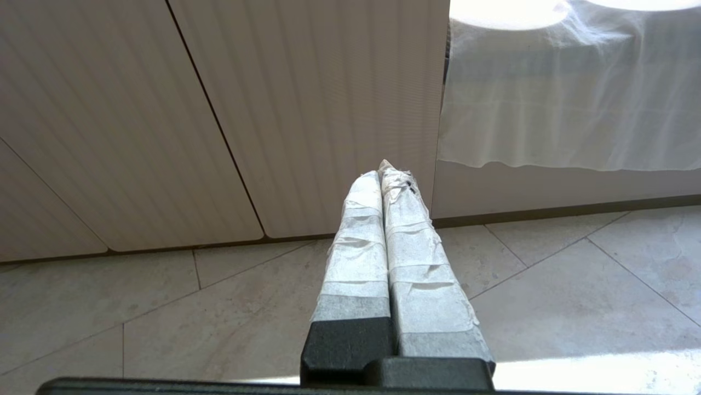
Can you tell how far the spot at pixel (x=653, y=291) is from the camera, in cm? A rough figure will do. 74 centimetres
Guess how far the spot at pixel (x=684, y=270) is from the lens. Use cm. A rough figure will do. 77 centimetres
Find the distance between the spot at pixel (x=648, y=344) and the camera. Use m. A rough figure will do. 0.67 metres
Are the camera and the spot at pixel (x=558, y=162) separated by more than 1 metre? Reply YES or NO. NO
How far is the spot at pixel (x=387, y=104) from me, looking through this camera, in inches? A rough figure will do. 25 inches
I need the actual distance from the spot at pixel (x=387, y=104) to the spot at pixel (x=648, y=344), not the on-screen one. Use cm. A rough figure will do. 68 centimetres
